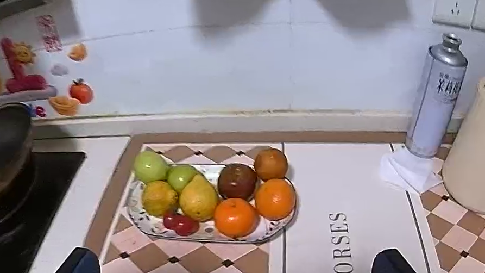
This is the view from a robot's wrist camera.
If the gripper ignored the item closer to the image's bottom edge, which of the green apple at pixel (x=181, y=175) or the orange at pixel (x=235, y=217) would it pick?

the green apple

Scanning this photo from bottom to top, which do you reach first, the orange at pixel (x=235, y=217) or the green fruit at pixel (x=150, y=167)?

the orange

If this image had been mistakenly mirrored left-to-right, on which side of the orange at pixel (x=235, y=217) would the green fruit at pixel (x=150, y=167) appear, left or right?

right

